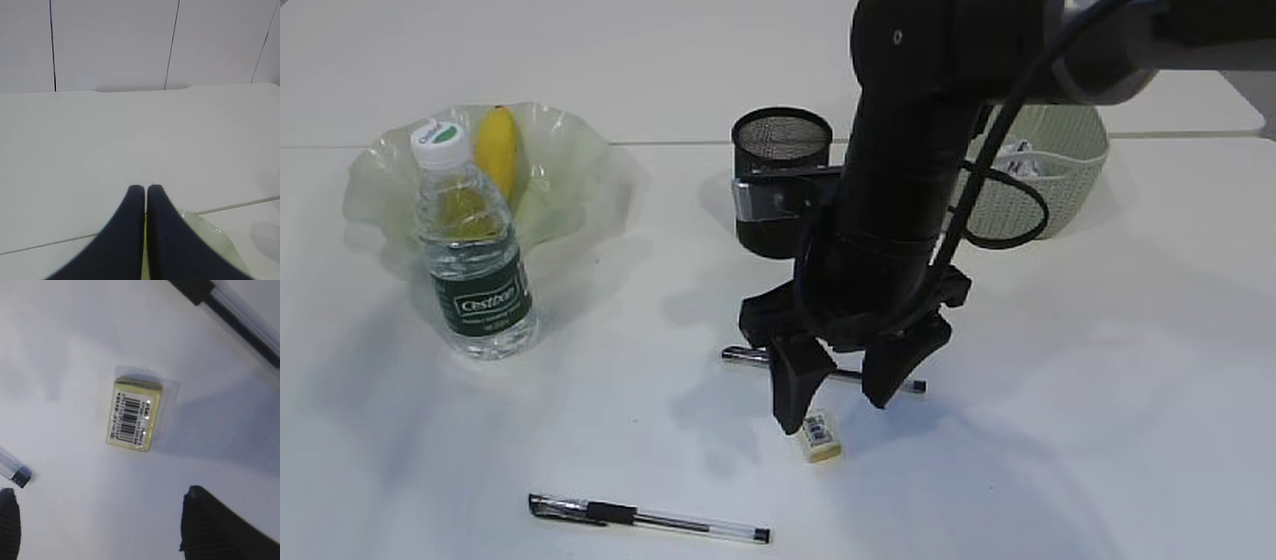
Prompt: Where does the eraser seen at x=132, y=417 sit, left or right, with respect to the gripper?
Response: right

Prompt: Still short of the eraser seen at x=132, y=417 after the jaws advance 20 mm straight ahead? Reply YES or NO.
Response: YES

